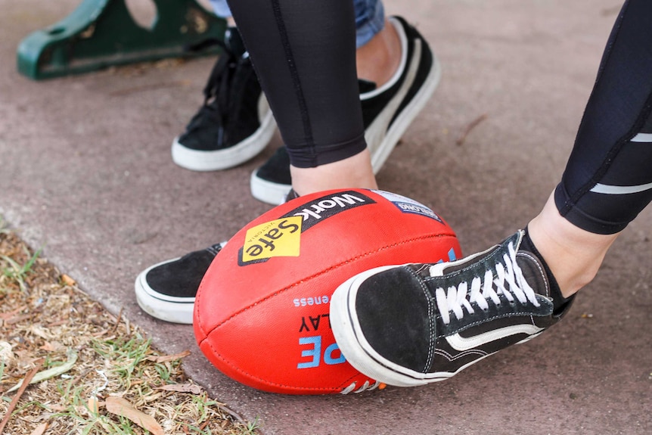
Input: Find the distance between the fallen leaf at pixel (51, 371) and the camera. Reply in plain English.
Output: The z-distance from the camera to the fallen leaf at pixel (51, 371) is 968 millimeters.
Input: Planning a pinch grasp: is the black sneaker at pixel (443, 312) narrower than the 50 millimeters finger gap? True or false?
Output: False
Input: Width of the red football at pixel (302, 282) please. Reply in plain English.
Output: The red football at pixel (302, 282) measures 190 millimeters across.
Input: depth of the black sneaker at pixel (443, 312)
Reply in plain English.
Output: Looking through the camera, the black sneaker at pixel (443, 312) is about 892 millimeters away.
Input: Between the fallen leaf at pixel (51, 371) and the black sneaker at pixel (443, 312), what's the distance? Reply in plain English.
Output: Going straight from the fallen leaf at pixel (51, 371) to the black sneaker at pixel (443, 312) covers 392 millimeters.
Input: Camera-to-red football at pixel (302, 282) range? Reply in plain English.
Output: In camera coordinates, the red football at pixel (302, 282) has a depth of 895 millimeters.
